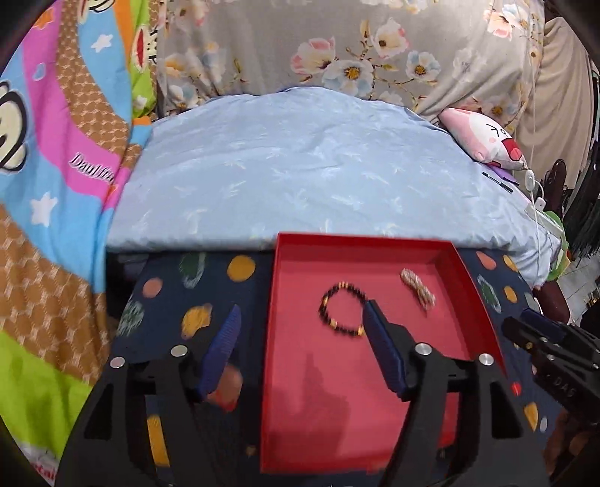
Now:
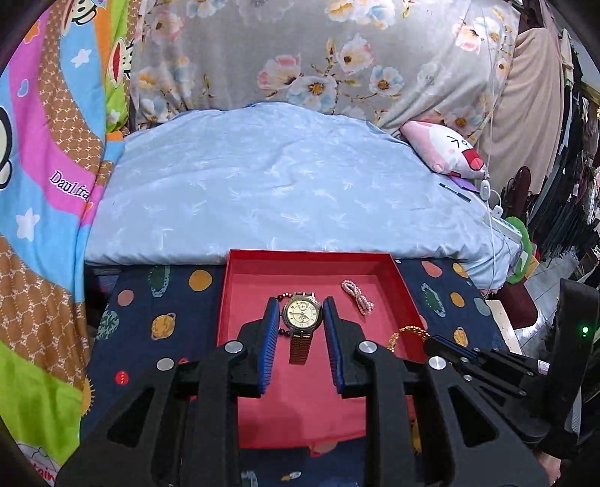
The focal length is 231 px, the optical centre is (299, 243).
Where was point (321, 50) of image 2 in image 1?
[355, 34]
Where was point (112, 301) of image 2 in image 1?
[136, 291]
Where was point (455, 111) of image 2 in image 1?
[492, 99]
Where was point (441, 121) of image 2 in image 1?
[479, 109]
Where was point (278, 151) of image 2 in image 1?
[319, 134]
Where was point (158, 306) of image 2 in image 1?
[191, 297]
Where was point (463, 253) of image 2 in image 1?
[512, 245]
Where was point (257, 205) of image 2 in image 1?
[304, 186]
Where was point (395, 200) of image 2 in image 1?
[444, 186]
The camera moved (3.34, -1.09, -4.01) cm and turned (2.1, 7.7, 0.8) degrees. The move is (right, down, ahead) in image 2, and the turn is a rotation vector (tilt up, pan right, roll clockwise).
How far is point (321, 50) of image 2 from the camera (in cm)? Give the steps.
Match in image 1: (355, 34)
Lens distortion: too large to triangulate
Depth: about 69.0 cm
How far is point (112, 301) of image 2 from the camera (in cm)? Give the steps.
Match in image 1: (136, 291)
Lens distortion: too large to triangulate
Depth: about 25.4 cm
